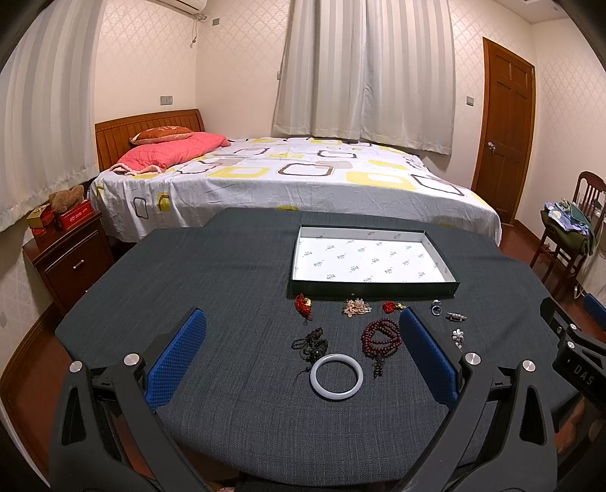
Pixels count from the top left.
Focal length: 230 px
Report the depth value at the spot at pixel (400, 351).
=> 299mm.
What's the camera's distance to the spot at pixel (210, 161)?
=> 1155mm.
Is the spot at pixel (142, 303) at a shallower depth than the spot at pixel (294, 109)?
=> Yep.
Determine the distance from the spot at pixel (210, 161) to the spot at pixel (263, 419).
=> 1238mm.
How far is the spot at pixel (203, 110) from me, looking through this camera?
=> 1970mm.
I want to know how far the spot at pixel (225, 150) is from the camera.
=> 1533mm.
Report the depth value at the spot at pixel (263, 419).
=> 216mm.
